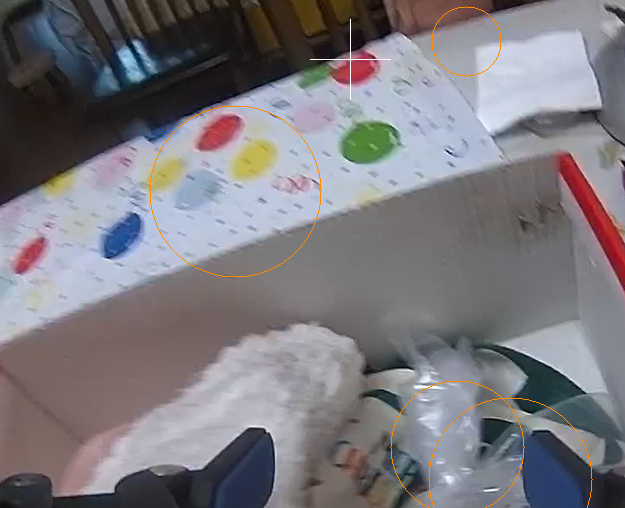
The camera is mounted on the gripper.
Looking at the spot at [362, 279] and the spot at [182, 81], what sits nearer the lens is the spot at [362, 279].
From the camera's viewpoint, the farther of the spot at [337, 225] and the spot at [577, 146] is the spot at [577, 146].
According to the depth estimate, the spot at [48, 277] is 47.8 cm from the camera.
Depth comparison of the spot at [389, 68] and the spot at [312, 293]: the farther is the spot at [389, 68].
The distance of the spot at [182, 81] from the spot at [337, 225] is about 127.6 cm.
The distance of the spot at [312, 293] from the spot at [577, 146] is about 21.1 cm.
